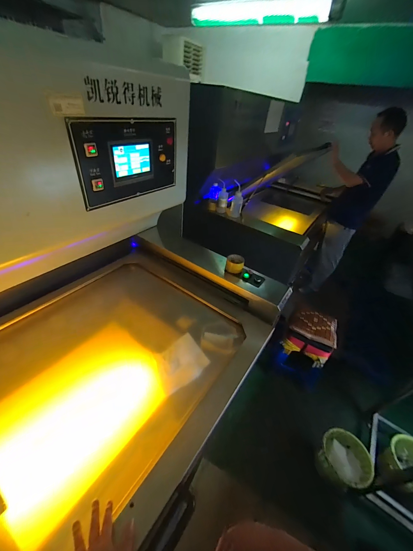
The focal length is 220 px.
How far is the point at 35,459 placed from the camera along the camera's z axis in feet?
2.54

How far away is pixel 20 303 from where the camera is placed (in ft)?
2.89

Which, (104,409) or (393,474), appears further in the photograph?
(393,474)

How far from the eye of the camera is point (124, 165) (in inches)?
30.12

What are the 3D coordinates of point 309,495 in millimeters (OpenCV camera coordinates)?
(699, 1495, 1516)

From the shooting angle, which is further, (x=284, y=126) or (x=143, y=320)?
(x=284, y=126)

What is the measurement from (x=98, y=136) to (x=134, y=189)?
0.21m

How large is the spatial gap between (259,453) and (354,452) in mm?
705

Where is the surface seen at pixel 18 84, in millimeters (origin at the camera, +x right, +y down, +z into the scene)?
(-424, -430, 504)

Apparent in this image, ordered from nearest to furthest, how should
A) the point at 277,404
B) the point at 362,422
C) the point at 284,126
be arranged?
1. the point at 362,422
2. the point at 277,404
3. the point at 284,126

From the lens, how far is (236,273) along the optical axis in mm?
1053

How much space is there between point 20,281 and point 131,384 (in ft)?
2.00

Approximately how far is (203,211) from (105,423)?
1395mm

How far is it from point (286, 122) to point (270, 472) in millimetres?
2820

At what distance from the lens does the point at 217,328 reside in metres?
1.05

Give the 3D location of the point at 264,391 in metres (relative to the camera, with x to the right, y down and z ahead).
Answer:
(0.461, 0.918, 1.769)

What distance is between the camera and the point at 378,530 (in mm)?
1151

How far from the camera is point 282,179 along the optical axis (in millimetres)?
2566

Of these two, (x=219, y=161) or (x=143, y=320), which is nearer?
(x=143, y=320)

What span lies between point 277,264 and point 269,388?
40.18 inches

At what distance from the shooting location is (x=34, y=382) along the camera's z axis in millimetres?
853

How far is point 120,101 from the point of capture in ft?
2.20

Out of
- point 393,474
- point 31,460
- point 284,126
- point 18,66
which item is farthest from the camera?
point 284,126
